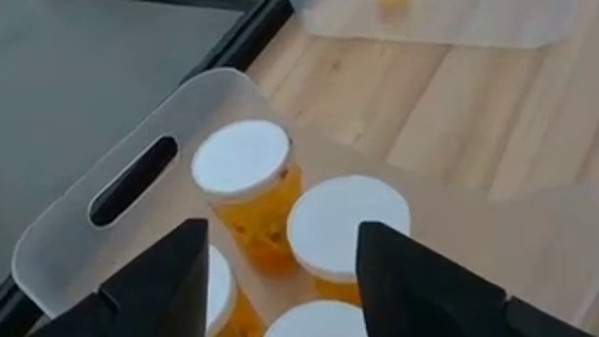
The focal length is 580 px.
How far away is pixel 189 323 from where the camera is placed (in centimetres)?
8.4

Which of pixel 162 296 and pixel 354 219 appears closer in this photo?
pixel 162 296

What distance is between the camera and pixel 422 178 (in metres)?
0.320

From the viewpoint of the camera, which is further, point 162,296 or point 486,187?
point 486,187

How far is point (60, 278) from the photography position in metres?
0.273

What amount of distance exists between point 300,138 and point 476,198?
11.1 centimetres

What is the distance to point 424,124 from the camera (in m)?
0.344

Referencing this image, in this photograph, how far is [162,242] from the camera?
0.304 feet

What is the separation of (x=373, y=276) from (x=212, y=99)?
0.701 ft

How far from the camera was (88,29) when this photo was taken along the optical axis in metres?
2.431

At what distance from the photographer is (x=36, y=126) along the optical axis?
79.49 inches

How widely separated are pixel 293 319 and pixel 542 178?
163mm

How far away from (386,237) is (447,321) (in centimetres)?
2.7

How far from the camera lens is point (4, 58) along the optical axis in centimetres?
245.4

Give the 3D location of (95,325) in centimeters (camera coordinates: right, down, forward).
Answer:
(-2.3, 1.8, 6.4)

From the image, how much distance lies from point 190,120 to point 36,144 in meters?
1.862

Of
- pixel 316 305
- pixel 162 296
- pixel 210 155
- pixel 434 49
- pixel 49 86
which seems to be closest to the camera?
pixel 162 296

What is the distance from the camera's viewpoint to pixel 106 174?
28.5 centimetres

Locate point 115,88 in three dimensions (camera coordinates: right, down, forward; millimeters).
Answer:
(-672, -291, 2055)

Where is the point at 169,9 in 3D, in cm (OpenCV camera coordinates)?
(-54.4, -66.2, 236.0)

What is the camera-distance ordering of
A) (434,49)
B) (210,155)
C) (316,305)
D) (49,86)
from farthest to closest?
(49,86) → (434,49) → (210,155) → (316,305)

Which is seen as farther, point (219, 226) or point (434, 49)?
point (434, 49)
